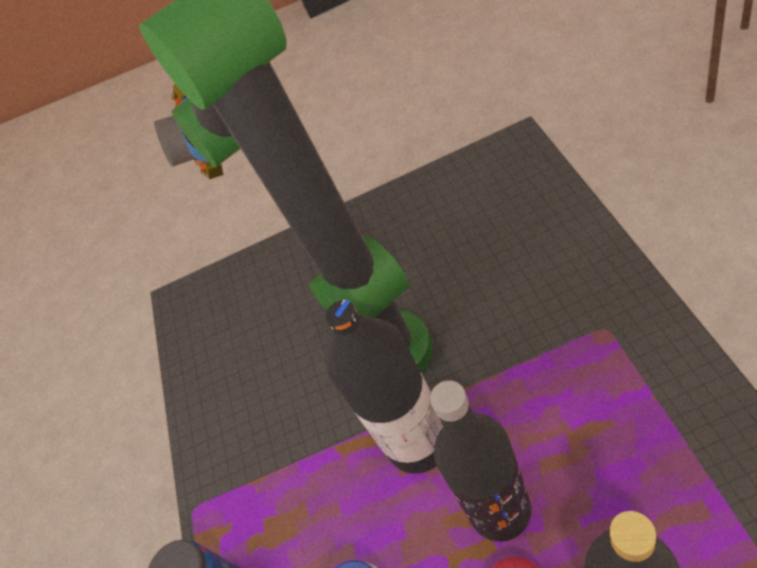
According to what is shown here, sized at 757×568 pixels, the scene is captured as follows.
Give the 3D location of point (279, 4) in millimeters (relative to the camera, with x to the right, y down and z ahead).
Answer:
(-487, -1377, 3340)

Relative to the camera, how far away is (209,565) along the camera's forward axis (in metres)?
0.75

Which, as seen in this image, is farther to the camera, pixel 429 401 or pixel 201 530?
pixel 201 530

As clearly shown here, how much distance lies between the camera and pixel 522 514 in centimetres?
75.5

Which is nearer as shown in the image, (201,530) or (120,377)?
(201,530)

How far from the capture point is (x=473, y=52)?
106.81 inches

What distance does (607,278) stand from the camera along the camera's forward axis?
952 millimetres

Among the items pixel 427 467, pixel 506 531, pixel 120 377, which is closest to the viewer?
pixel 506 531

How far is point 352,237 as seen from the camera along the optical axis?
763 mm

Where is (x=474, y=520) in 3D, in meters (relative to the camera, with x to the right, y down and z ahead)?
(0.105, 0.258, 0.742)

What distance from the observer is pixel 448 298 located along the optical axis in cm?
101.1

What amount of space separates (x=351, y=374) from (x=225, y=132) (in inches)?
13.12

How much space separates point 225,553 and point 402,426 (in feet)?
1.04

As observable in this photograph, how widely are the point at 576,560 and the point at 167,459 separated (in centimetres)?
152.6

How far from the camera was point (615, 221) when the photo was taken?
1005mm

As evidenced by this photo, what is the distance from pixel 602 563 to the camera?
0.54m

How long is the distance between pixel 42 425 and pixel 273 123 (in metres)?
1.98

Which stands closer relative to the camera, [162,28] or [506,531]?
[162,28]

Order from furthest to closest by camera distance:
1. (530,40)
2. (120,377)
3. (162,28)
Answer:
(530,40) → (120,377) → (162,28)

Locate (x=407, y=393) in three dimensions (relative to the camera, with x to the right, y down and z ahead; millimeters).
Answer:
(31, 116, 722)

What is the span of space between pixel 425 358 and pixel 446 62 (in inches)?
81.14

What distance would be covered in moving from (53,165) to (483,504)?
9.899 ft

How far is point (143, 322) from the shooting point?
2367 millimetres
